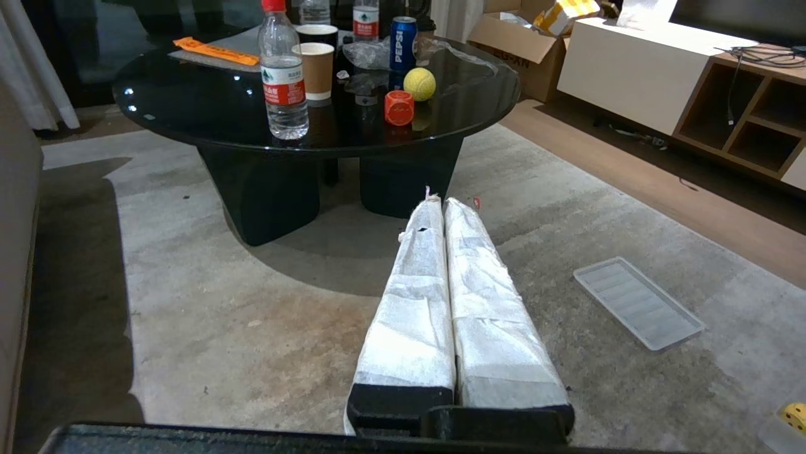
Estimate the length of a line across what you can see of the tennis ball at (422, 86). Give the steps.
Physical span: about 6.5 cm
Edge pixels: (408, 72), (431, 95)
Span in pixels = sqrt((431 - 408)^2 + (95 - 72)^2) = 33 px
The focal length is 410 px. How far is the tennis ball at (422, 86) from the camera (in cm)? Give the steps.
Depth = focal length * physical span / span in pixels = 410 * 6.5 / 33 = 80.8 cm
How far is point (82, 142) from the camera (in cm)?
152.7
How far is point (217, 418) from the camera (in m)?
0.748
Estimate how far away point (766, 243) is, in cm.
126.4
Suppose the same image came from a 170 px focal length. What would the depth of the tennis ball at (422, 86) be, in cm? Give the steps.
Depth = focal length * physical span / span in pixels = 170 * 6.5 / 33 = 33.5 cm
